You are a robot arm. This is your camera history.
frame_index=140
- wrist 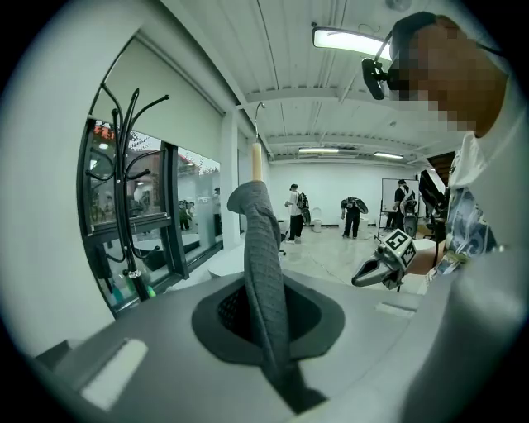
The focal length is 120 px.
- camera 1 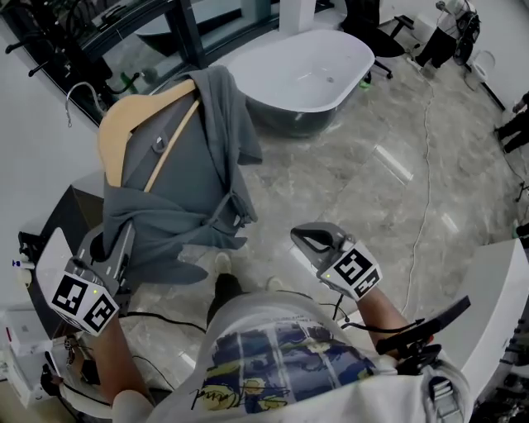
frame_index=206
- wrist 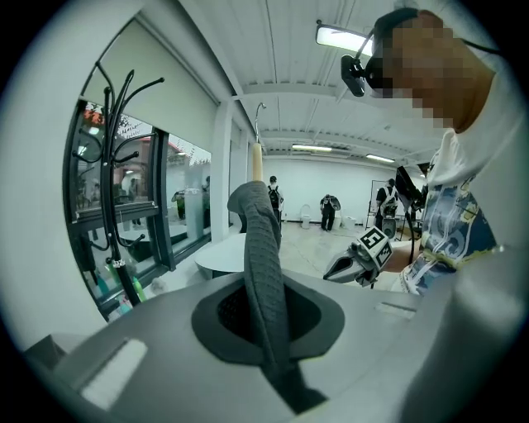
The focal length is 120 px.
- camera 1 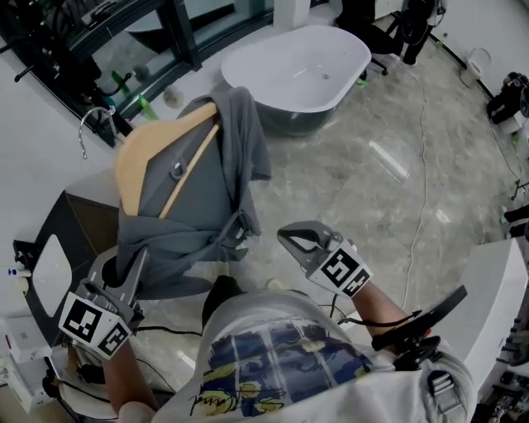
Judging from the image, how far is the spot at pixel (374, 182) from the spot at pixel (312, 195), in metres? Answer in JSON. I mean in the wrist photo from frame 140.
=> {"estimate_m": 2.49}
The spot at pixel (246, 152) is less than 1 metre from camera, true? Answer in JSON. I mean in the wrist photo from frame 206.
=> {"estimate": false}
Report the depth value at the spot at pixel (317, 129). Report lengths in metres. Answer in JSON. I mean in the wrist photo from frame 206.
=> {"estimate_m": 2.64}
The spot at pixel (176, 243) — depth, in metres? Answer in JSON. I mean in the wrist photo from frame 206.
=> {"estimate_m": 1.33}
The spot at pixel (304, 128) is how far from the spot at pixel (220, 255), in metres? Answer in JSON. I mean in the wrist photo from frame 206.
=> {"estimate_m": 3.38}
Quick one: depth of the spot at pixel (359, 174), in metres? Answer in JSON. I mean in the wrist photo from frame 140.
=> {"estimate_m": 3.83}
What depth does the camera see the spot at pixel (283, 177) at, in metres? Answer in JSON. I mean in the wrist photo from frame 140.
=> {"estimate_m": 4.42}
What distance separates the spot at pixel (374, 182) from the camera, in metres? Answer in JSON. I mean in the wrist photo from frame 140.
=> {"estimate_m": 3.74}
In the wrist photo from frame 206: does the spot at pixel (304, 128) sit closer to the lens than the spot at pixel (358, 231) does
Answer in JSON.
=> {"estimate": true}
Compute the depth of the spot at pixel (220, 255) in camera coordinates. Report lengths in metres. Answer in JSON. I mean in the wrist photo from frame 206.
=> {"estimate_m": 1.20}
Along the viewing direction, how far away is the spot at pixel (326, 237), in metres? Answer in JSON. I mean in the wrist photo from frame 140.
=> {"estimate_m": 3.42}
